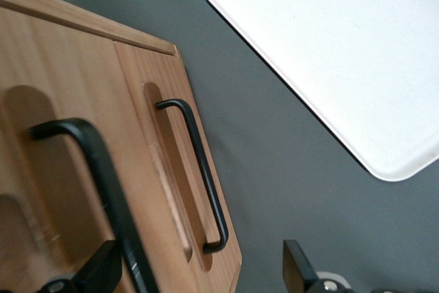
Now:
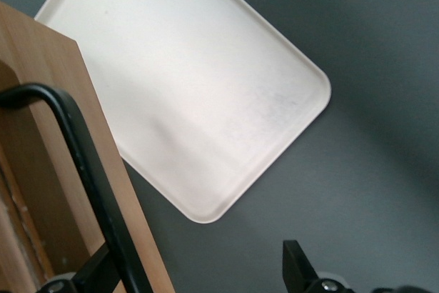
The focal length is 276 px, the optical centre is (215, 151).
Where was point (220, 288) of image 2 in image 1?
[390, 251]
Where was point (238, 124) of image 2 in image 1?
out of view
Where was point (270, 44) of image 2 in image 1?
out of view
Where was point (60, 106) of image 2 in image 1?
moved
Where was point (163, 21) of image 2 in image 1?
out of view
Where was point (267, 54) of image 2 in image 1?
out of view
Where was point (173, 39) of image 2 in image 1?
out of view
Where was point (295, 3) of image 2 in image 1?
out of view
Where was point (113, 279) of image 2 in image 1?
on the gripper
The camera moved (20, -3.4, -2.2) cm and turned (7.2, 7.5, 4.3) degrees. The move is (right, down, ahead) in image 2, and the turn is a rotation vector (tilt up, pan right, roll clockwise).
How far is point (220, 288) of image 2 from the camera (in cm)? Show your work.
Match in image 1: (390, 251)
Lens distortion: small
With the camera's turn undone = (390, 251) rotated by (-7.2, -7.5, -4.3) degrees = (358, 271)
Parallax in x = 358 - 220 = 138 px
Pixels from centre = 358 - 215 = 143 px
Depth = (focal length · move right - pixels from centre · move ahead) / parallax = (276 · 20 - 143 · (-2.2)) / 138 = (5520 - (-314.6)) / 138 = 5834.6 / 138 = 42.3 cm
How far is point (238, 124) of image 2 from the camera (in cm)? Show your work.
Match in image 1: out of view, so can't triangulate
Estimated depth ≈ 38.6 cm
